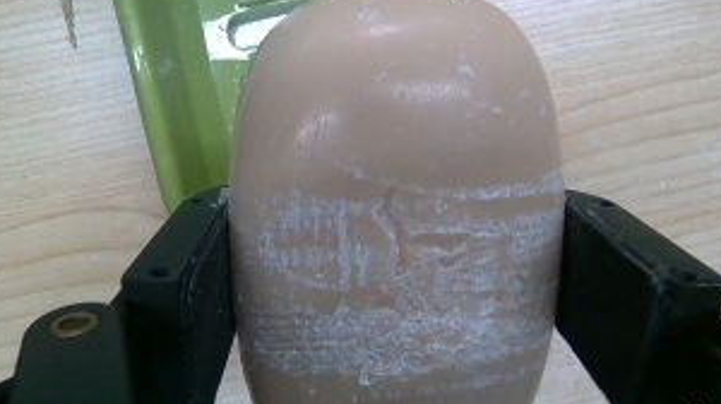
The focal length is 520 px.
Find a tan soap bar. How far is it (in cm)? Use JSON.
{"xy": [400, 188], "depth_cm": 6.9}
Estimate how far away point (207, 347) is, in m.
0.075
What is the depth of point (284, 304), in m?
0.074
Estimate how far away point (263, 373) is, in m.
0.078
